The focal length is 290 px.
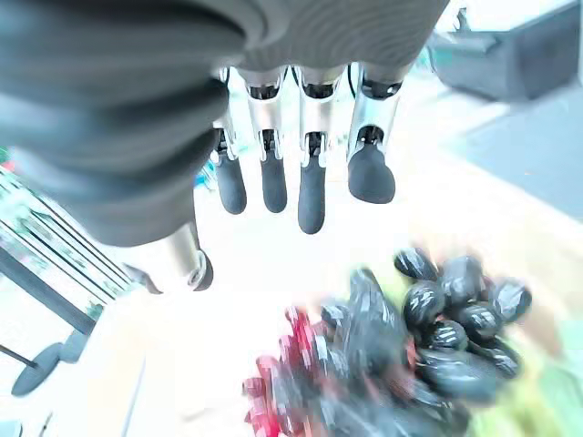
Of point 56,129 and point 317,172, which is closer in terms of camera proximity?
point 56,129

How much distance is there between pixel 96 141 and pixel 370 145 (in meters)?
0.097

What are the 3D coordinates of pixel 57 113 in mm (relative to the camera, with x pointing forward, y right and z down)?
(44, -33, -18)

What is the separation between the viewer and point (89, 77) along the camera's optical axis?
4.0 centimetres

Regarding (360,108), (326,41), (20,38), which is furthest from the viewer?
(360,108)

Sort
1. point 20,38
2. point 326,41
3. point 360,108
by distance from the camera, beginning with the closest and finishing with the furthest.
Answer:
point 20,38 → point 326,41 → point 360,108

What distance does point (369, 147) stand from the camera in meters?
0.114

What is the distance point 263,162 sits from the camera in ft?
0.527

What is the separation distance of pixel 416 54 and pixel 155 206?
0.257 feet

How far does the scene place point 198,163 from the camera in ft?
0.207

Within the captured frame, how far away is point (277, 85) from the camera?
0.118 m

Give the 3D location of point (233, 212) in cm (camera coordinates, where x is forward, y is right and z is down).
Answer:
(17.0, -2.6, -1.2)

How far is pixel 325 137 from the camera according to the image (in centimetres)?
13.4

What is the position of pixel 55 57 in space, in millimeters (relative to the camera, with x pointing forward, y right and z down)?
(37, -29, -23)

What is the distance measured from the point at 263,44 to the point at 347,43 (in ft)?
0.066

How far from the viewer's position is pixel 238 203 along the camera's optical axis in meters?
0.169

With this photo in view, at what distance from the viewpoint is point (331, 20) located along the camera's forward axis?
6.1 cm

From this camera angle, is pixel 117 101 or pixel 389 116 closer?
pixel 117 101

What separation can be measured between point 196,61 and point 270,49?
2.6 cm

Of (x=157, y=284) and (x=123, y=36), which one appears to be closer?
(x=123, y=36)

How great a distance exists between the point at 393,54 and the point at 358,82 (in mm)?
29

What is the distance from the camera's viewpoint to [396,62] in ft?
0.259

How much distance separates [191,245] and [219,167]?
0.270 feet
